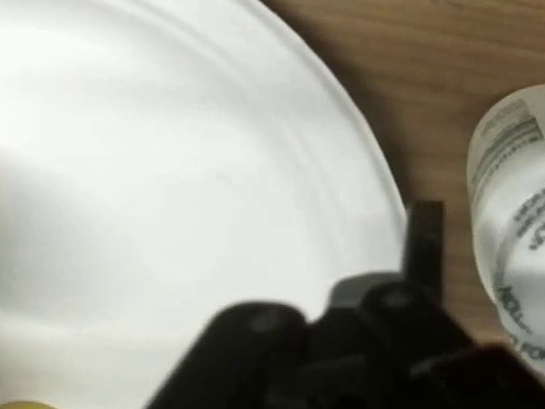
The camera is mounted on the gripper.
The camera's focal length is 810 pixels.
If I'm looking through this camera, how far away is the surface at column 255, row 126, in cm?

It's about 22.5 centimetres away.

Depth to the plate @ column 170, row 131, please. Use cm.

Maybe 23.6 centimetres.

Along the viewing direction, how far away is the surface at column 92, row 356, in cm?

It's about 27.0 centimetres away.

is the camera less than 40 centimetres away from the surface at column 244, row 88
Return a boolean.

true

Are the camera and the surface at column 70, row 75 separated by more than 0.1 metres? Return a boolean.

true

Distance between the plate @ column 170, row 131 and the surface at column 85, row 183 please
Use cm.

Roughly 3.0 centimetres.

